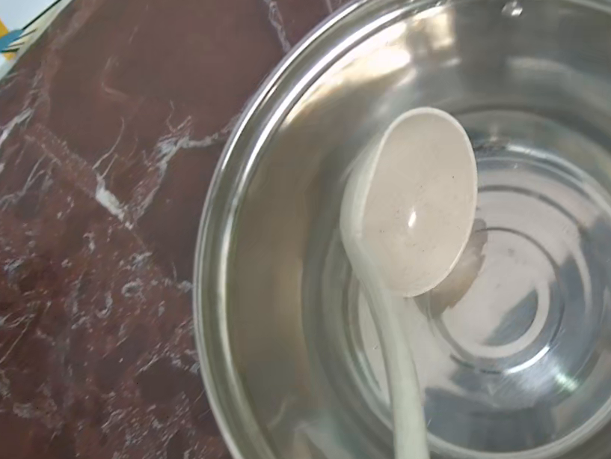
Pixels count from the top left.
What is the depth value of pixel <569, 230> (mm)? ~289 millimetres
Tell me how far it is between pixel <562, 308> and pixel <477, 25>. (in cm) ~16 centimetres
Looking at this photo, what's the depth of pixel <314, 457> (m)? ~0.23 metres
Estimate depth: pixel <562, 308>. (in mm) ~281 millimetres
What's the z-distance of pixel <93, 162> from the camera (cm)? ~45 centimetres
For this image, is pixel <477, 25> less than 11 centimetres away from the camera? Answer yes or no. no
